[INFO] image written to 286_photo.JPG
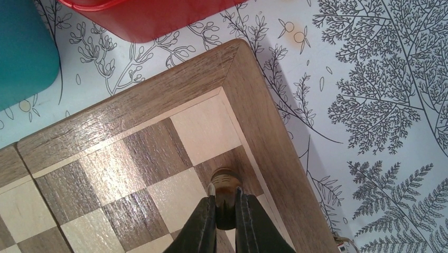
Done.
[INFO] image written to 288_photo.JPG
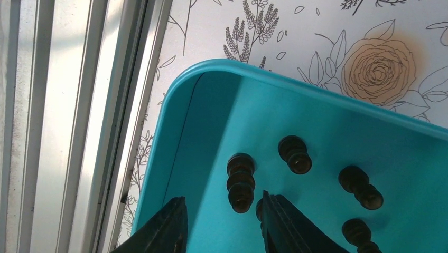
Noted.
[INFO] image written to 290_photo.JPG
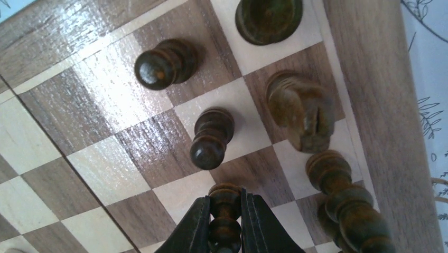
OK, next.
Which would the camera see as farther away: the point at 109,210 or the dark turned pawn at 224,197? point at 109,210
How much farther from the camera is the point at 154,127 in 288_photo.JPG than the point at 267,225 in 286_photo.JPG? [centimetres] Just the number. 7.5
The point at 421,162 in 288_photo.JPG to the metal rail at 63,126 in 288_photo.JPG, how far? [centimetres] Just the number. 21.7
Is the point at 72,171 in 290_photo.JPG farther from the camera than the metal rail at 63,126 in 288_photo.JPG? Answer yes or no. no
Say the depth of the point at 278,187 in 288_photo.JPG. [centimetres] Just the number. 14.3
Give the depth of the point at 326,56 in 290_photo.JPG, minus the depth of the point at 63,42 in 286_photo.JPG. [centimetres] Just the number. -6.9
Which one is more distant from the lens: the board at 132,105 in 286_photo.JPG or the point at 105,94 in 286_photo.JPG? point at 105,94 in 286_photo.JPG
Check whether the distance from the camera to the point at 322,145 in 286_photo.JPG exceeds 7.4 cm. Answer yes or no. yes
